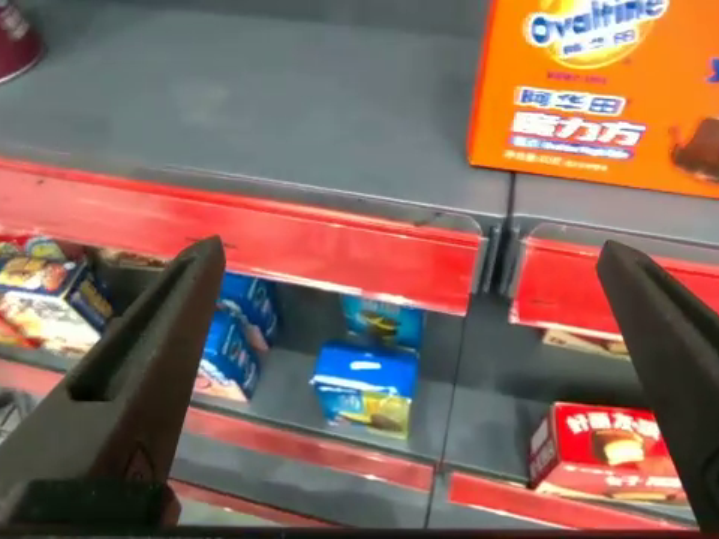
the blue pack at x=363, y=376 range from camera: 48.0 centimeters
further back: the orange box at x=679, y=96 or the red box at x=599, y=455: the red box
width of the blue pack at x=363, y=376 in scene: 9.9 centimeters
